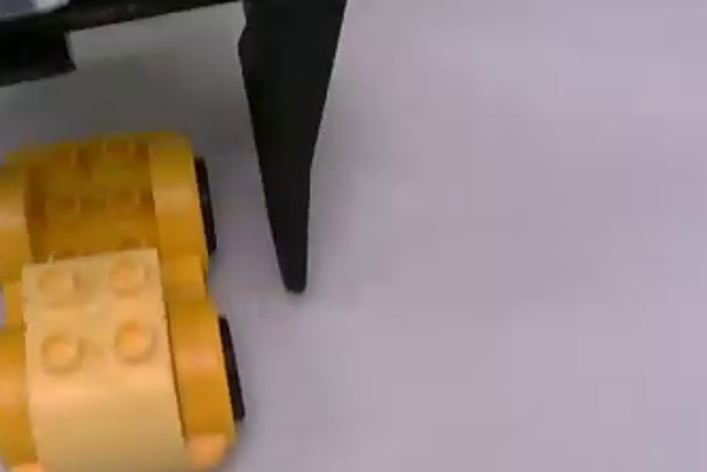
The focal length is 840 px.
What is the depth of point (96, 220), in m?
0.216
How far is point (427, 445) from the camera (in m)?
0.213
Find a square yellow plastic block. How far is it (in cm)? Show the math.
Location: (105, 422)
Edge pixels: (28, 382), (171, 359)
Span in the image = √((171 - 28)² + (382 - 359)²) = 145 px
Physical span ≈ 3.1 cm
Depth = focal length · physical span / span in the image = 840 · 3.1 / 145 = 18.0 cm
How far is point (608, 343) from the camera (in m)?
0.225
